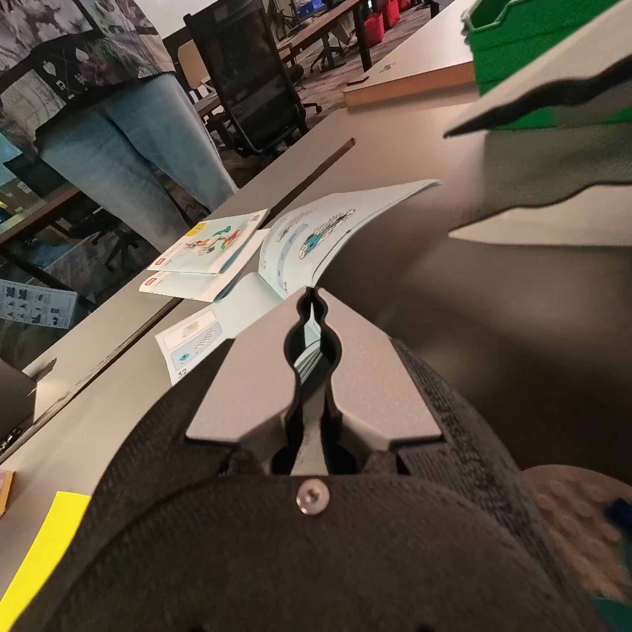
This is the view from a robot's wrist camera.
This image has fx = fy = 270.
Report the depth value at the grey table near (x=376, y=154). I need it in cm. Leave out the unit.
35.8
Guess how far pixel (x=427, y=288) is from the lens. I need it in cm. Leave out the unit.
19.5
At what distance from the camera does the open instruction booklet near (x=239, y=318) appear in cm? Leave out the unit.
24.9
Estimate the camera's range to pixel (x=44, y=488). I need it in cm. Leave out the unit.
22.6
Say the depth of the green bin near (x=513, y=44). I need it in cm. Leave out the unit.
21.0
